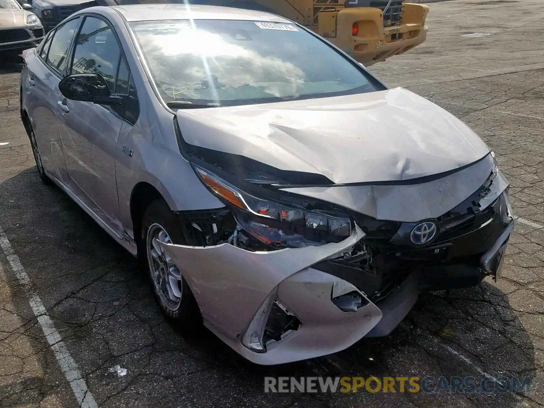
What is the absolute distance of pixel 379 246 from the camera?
2.34 m

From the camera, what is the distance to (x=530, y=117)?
7320 mm

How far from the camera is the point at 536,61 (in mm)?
11695

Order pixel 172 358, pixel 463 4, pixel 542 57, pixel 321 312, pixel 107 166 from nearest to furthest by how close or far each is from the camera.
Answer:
pixel 321 312 < pixel 172 358 < pixel 107 166 < pixel 542 57 < pixel 463 4

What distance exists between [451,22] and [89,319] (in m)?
21.3

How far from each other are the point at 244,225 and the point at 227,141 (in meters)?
0.46

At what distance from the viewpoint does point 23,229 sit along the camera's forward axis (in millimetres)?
4391

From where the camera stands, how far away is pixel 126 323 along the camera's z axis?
3105 mm

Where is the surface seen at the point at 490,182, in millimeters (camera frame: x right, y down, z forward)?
(1142, -115, 2764)

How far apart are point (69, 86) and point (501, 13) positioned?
24809 mm

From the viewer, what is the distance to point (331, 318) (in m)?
2.30

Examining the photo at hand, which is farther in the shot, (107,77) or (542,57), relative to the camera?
(542,57)

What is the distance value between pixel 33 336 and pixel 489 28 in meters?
19.6

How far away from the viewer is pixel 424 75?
1067cm

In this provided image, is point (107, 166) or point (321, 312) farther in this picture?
point (107, 166)

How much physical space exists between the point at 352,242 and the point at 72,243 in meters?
2.67

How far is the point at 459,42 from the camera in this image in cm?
1564

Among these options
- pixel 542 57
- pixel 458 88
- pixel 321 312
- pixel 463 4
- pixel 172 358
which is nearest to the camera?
pixel 321 312

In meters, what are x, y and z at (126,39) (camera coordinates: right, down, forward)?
(-0.92, -1.04, 3.34)

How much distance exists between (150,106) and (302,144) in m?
0.94

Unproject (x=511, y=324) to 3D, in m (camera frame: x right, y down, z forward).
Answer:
(1.35, 0.68, 2.99)

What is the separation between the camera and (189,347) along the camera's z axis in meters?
2.86
